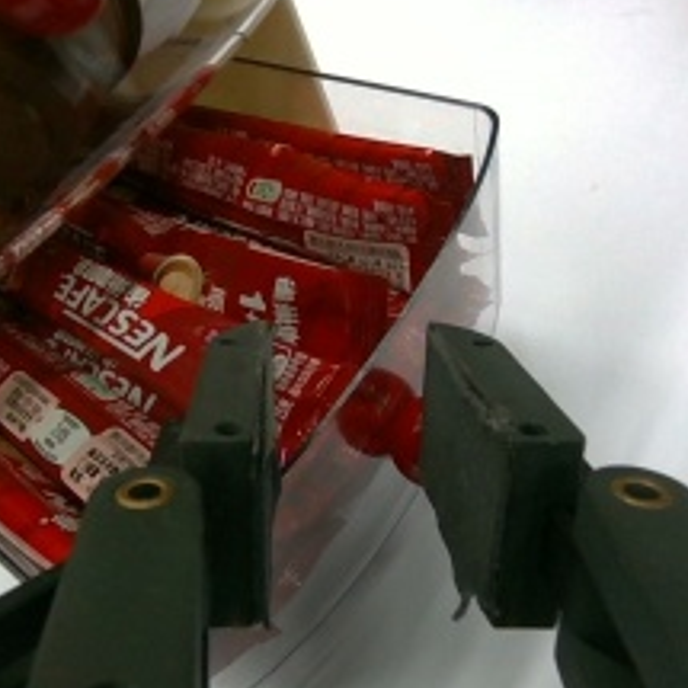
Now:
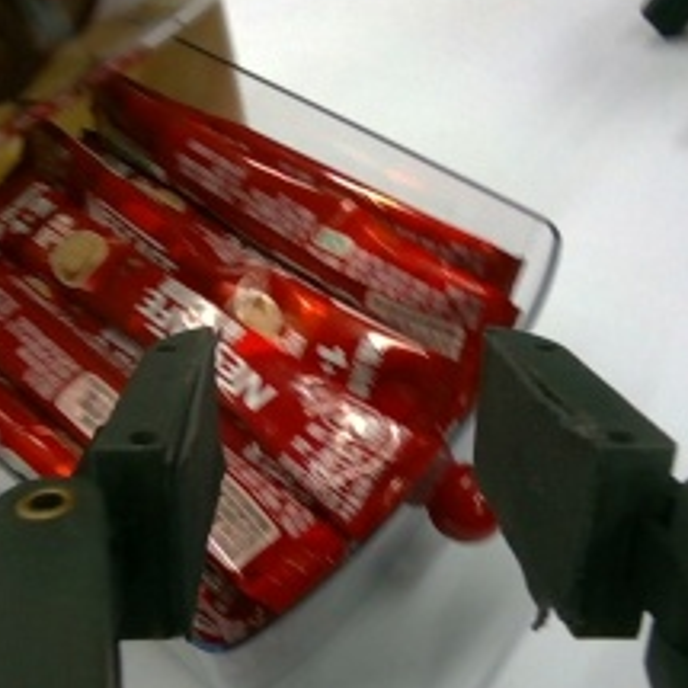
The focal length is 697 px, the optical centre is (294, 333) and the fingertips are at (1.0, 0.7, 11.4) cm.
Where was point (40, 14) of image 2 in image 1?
[80, 59]
